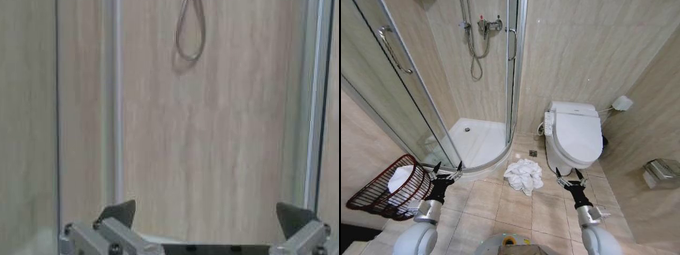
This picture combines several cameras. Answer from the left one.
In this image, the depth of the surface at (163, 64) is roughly 1191 mm.
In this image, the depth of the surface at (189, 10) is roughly 1144 mm.
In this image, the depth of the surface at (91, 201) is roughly 1266 mm.
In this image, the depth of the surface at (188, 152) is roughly 1195 mm.
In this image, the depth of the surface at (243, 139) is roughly 1133 mm.
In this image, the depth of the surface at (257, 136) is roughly 1119 mm.
